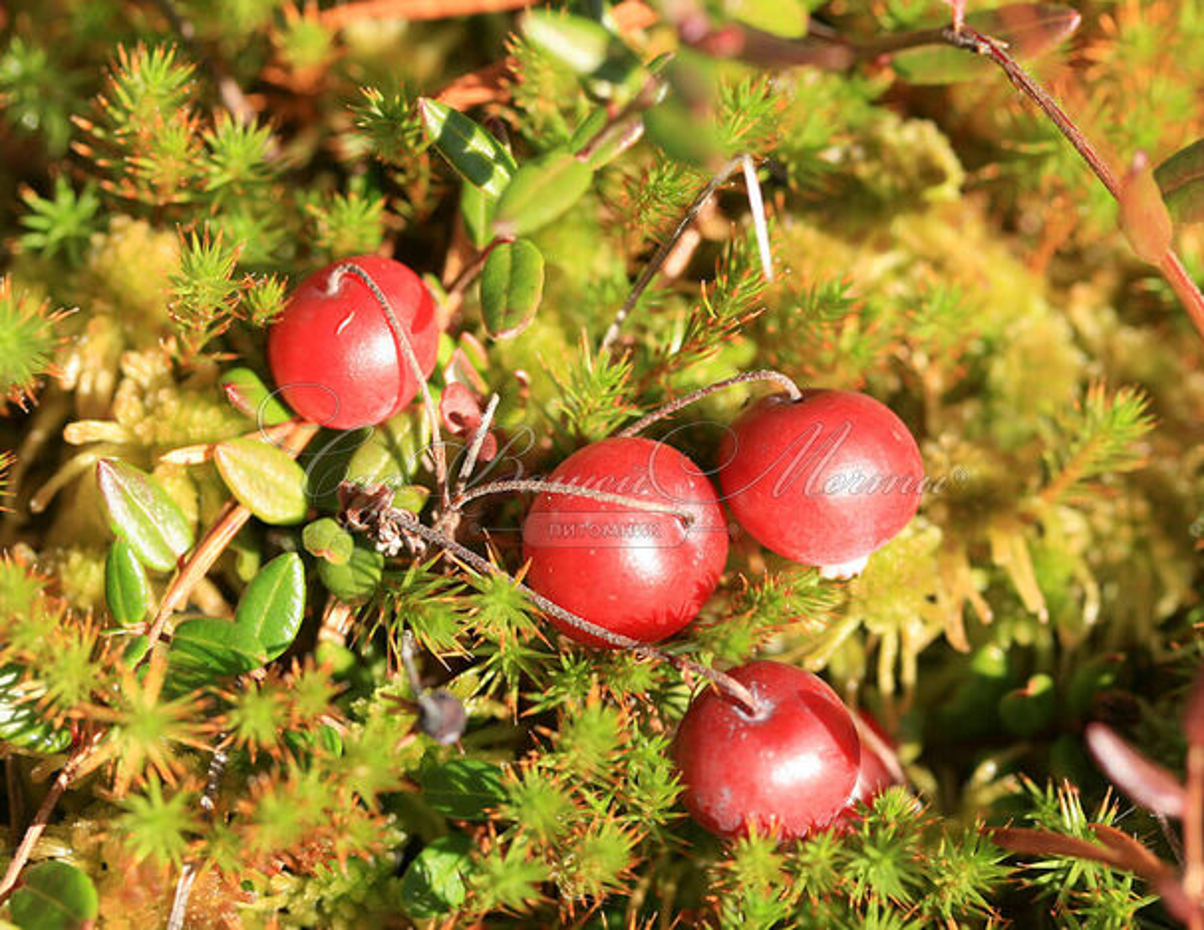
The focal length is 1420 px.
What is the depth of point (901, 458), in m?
0.083
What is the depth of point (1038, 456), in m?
0.102
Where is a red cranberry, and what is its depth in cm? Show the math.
Location: (626, 541)
Endpoints: (559, 628), (690, 462)
Size in the image = √((690 - 559)² + (628 - 462)²) = 211 px
Actual size ≈ 1.2 cm
Depth = focal length · actual size / size in the image = 1420 · 1.2 / 211 = 8.1 cm
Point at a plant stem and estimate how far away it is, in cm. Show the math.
Location: (589, 626)
Endpoints: (406, 527), (759, 706)
Size in the image = √((759 - 406)² + (706 - 527)²) = 396 px
Actual size ≈ 2.2 cm
Depth = focal length · actual size / size in the image = 1420 · 2.2 / 396 = 7.9 cm
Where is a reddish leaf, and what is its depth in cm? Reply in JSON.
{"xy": [1145, 213], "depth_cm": 8.2}
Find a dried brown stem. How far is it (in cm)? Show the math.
Location: (708, 392)
Endpoints: (614, 434), (787, 376)
Size in the image = √((787 - 614)² + (434 - 376)²) = 182 px
Actual size ≈ 1.1 cm
Depth = focal length · actual size / size in the image = 1420 · 1.1 / 182 = 8.6 cm
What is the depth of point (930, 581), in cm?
9.6
